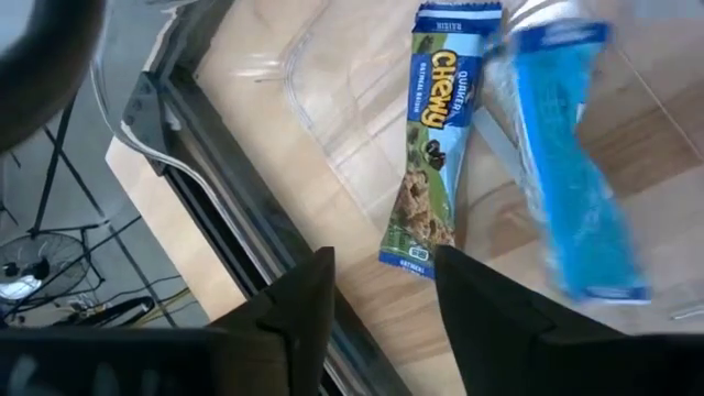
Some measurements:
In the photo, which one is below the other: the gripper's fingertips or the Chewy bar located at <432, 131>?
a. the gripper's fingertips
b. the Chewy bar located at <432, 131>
a. the gripper's fingertips
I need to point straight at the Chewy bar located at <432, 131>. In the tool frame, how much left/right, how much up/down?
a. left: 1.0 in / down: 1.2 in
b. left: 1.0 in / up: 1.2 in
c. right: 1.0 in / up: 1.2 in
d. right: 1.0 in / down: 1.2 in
c. right: 1.0 in / up: 1.2 in
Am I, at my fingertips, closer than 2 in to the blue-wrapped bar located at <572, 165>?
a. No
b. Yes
a. No
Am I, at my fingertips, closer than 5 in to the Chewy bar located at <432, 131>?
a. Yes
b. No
a. Yes
